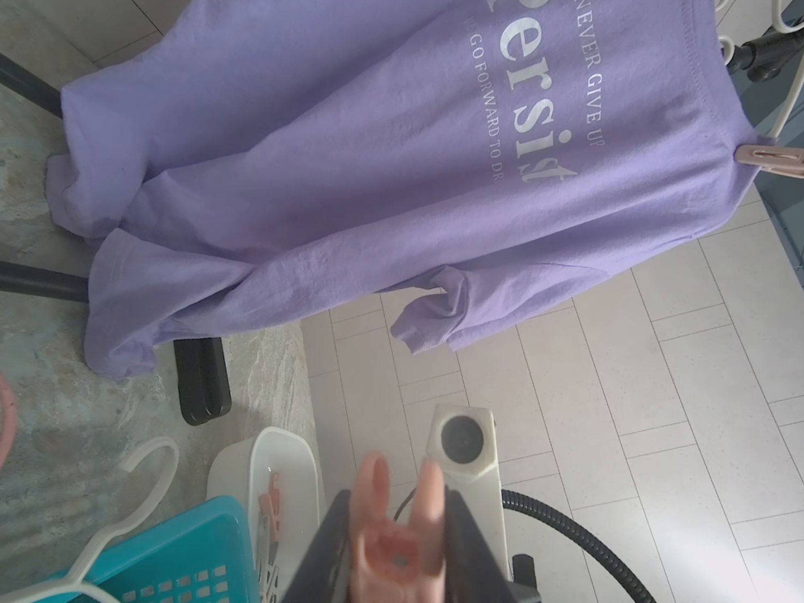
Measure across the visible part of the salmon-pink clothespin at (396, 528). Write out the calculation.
Actual size ≈ 2.1 cm
Endpoints: (349, 528), (443, 528)
Apparent size = 443 - 349 = 94 px
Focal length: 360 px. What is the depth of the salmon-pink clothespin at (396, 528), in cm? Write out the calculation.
Depth = focal length · actual size / apparent size = 360 · 2.1 / 94 = 8.0 cm
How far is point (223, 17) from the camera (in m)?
0.267
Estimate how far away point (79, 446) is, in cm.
27.9
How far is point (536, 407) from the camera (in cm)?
71.6
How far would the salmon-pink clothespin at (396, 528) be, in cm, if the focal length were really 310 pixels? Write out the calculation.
Depth = focal length · actual size / apparent size = 310 · 2.1 / 94 = 6.9 cm
